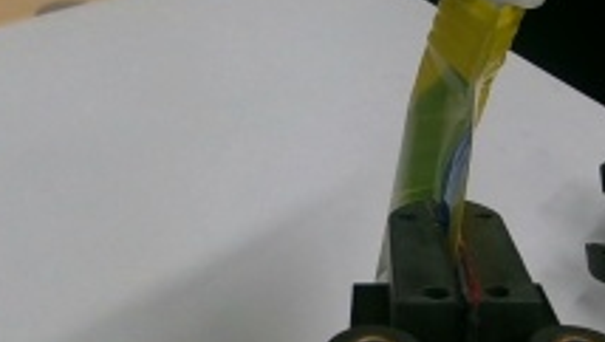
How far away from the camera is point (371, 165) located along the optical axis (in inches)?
14.03

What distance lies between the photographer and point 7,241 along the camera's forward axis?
0.276 meters

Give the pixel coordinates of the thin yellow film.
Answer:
(445,159)

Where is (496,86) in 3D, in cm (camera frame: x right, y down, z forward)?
(14.4, -6.3, 44.7)

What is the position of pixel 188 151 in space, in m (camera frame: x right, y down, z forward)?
(-0.059, -0.010, 0.336)

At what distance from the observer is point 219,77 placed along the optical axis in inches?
15.27

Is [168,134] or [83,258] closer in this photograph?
[83,258]

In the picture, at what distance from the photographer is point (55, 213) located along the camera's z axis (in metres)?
0.291

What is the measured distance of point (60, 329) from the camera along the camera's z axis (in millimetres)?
251

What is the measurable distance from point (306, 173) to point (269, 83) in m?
0.080

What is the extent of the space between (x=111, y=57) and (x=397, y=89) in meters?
0.179

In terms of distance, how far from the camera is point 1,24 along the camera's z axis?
0.410m

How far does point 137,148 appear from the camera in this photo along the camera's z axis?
33.1 centimetres

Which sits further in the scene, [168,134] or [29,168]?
[168,134]

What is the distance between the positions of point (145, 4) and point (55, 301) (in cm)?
23.4

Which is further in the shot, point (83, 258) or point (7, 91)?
point (7, 91)

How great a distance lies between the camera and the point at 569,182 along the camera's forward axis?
38.1 cm

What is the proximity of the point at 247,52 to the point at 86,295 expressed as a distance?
20.3 centimetres
